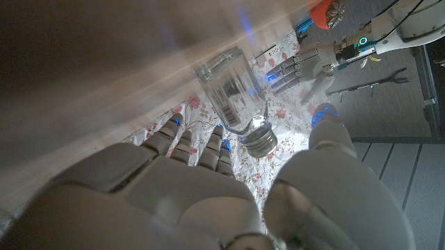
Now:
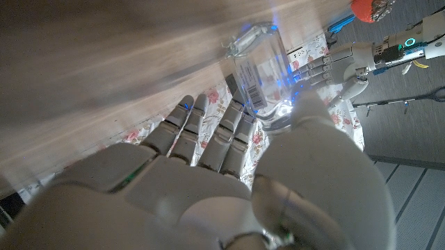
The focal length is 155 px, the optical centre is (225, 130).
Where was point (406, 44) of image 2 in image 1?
[360, 42]
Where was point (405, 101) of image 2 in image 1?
[370, 86]
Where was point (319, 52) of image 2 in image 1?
[291, 48]
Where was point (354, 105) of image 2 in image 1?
[329, 94]
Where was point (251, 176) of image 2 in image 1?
[240, 174]
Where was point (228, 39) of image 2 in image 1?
[199, 66]
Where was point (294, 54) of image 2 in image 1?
[269, 52]
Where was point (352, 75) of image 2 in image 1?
[320, 72]
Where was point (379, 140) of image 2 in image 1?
[353, 123]
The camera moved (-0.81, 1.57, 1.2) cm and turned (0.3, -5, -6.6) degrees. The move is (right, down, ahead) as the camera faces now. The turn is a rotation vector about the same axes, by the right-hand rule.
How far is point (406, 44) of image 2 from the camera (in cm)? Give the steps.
Same point in image 1: (360, 42)
Lens distortion: small, but non-square pixels can throw off triangulation
Depth by eye ~ 30.5 cm
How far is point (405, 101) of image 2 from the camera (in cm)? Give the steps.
Same point in image 1: (370, 86)
Lens distortion: small
With the camera's turn undone = (370, 86) rotated by (-0.3, 5, 6.6) degrees = (402, 102)
Shift in x = 402 - 405 = -3 px, too small to triangulate
Depth by eye ~ 150.4 cm
